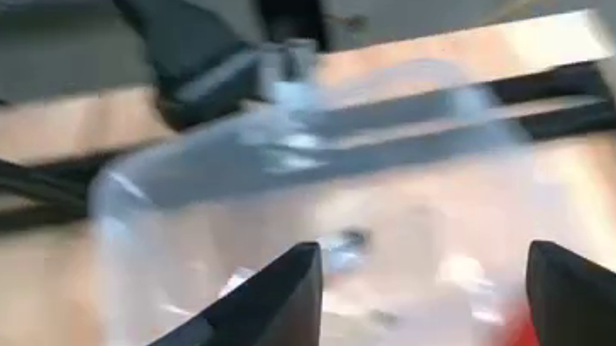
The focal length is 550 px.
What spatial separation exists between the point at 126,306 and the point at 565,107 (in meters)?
0.431

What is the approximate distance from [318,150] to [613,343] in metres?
0.458

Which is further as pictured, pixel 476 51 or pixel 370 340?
pixel 476 51

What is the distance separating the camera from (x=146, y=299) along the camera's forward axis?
0.481m

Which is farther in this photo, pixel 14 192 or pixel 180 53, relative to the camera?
pixel 14 192

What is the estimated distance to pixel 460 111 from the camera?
527 mm

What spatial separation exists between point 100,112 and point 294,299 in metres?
0.616

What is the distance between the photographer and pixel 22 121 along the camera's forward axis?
67.0cm

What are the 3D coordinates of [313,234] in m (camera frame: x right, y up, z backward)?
(0.006, -0.054, -0.486)

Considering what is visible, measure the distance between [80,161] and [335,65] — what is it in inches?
11.05

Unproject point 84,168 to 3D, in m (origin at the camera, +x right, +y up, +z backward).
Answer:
(-0.211, 0.004, -0.556)

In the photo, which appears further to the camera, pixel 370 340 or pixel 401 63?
pixel 401 63

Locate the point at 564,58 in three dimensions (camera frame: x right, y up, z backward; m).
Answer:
(0.272, 0.122, -0.553)

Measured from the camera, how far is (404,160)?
51.4 centimetres

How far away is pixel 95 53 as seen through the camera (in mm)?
2078

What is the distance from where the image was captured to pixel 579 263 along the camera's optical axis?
0.089 meters

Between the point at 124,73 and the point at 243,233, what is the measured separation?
1609 mm

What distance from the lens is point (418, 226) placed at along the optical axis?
467mm

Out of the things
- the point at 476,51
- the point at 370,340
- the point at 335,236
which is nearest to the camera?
the point at 370,340

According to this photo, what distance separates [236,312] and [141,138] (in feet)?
1.831

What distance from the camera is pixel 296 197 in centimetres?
51.6

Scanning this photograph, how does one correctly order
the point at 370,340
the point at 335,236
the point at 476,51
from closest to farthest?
1. the point at 370,340
2. the point at 335,236
3. the point at 476,51

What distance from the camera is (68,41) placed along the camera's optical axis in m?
2.162
